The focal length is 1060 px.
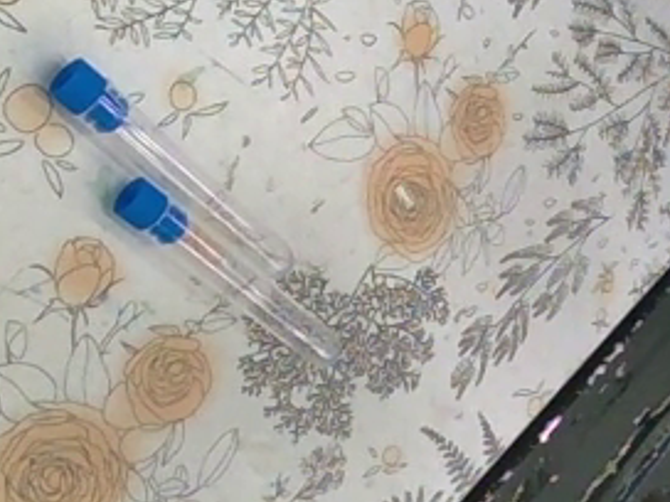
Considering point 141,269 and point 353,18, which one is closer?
point 141,269

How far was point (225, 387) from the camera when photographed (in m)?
0.339

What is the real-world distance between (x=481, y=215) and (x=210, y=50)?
117 millimetres

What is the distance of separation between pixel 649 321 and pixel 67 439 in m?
0.258

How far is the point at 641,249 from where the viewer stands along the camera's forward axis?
1.487 feet

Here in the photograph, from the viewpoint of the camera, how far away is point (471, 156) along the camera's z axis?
0.393m

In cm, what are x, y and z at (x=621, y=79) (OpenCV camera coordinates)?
(11.9, -7.2, 43.7)

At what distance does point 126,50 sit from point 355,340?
11.5 centimetres

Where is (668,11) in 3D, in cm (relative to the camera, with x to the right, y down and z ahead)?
(14.4, -10.5, 45.4)

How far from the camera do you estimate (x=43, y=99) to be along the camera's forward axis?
11.98 inches

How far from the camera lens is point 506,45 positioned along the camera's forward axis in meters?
0.399

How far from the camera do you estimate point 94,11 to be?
12.26 inches

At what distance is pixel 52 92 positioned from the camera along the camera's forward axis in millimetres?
300

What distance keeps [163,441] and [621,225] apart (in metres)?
0.217

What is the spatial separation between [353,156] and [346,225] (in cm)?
2.3

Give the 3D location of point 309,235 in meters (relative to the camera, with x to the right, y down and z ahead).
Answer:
(-0.006, -0.004, 0.354)

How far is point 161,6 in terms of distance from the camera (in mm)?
322

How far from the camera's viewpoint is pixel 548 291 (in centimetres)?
41.9

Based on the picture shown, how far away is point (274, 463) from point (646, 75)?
0.231 m
